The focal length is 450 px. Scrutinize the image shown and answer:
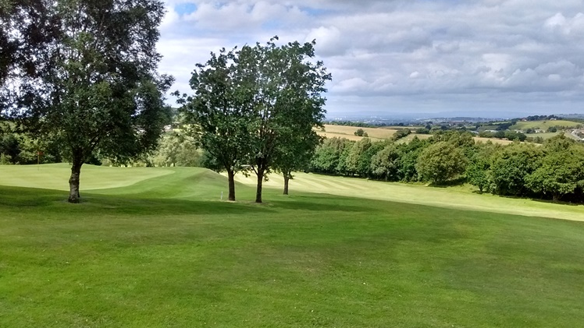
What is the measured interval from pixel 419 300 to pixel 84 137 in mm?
19827

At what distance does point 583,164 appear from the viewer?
248 ft

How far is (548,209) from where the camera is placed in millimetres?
66699

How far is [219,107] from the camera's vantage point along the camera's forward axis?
116 ft

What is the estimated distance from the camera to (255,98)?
1376 inches

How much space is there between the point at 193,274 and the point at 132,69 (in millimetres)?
17283

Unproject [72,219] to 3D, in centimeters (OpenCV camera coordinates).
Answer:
(-1039, 262, 2140)

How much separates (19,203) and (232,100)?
52.2ft

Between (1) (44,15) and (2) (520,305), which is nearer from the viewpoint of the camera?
(2) (520,305)

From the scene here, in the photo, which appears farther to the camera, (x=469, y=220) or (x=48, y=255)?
(x=469, y=220)

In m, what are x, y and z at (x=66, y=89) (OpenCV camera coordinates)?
(-12.29, -4.05, 24.67)

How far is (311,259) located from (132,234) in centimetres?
713

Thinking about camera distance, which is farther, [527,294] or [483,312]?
[527,294]

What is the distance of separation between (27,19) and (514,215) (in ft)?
149

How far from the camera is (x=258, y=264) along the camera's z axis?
15.8m

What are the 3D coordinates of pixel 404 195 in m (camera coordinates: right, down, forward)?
(19.20, 5.35, 76.68)

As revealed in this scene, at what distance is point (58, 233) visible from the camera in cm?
1706

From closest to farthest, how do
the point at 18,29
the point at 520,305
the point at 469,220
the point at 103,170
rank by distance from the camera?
1. the point at 520,305
2. the point at 18,29
3. the point at 469,220
4. the point at 103,170

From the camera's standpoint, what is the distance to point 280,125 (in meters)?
34.3

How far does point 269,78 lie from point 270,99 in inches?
67.3

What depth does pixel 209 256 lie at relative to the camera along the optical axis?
16.1 metres

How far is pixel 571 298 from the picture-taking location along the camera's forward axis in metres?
16.1

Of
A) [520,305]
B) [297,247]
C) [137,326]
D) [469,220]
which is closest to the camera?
[137,326]
